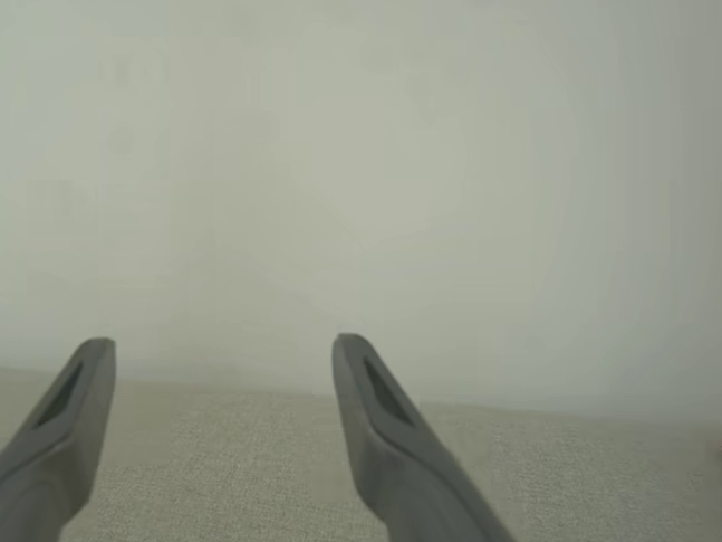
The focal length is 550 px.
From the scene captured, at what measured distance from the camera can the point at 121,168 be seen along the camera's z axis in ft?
1.691

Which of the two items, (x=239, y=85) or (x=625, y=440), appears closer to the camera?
(x=625, y=440)

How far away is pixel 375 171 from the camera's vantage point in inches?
19.74

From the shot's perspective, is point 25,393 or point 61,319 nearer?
point 25,393

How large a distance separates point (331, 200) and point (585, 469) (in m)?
0.295

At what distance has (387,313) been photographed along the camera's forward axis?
0.539 metres

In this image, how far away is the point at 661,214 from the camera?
0.498m

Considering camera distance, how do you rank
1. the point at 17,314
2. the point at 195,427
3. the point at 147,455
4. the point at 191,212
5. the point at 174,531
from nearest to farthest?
the point at 174,531, the point at 147,455, the point at 195,427, the point at 191,212, the point at 17,314

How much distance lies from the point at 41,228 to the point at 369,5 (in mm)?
386

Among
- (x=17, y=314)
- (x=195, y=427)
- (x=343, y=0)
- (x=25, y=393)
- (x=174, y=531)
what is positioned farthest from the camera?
(x=17, y=314)

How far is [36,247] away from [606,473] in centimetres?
55.6

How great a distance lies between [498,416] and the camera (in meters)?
0.402

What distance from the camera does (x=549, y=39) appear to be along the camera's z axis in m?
0.467

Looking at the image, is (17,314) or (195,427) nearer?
(195,427)

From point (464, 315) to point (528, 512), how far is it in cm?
25.4

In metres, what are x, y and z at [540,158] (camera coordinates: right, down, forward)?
(0.141, -0.089, 0.491)

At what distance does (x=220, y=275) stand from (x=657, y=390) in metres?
0.418

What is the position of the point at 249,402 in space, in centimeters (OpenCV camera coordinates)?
(-8.1, 9.8, 39.3)

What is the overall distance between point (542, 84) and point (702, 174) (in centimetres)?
14.2

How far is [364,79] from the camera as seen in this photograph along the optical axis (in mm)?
481

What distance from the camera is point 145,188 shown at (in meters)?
0.519

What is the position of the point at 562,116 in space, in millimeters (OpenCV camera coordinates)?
(153, -118, 482)

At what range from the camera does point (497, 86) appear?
478mm
